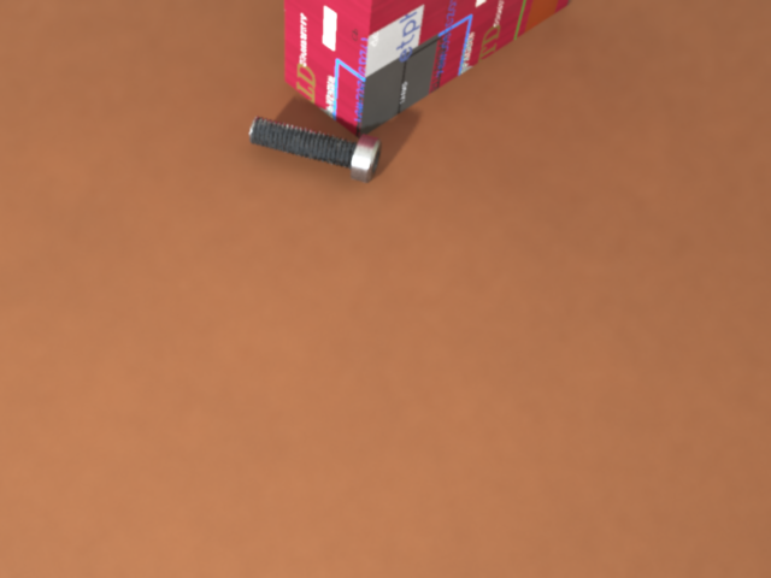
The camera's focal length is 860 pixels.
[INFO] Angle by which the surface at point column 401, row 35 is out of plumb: 0 deg
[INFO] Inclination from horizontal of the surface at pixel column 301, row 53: 90 deg
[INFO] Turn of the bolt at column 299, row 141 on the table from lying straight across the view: 16 deg
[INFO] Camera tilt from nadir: 36 deg
